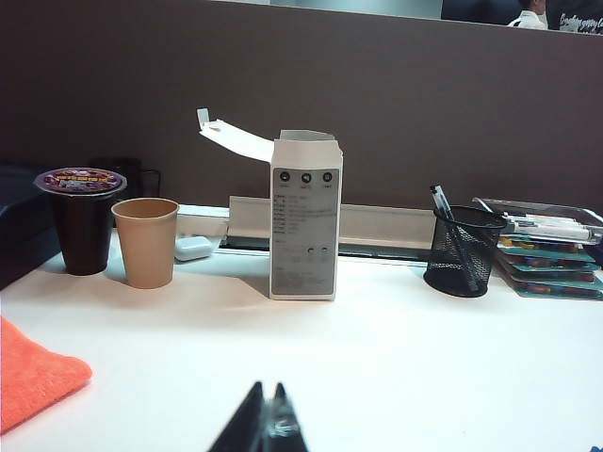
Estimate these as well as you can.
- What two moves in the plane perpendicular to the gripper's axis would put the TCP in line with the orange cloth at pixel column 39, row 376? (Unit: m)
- left by 0.206 m / down by 0.187 m
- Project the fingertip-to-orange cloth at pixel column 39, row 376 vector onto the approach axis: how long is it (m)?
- 0.172 m
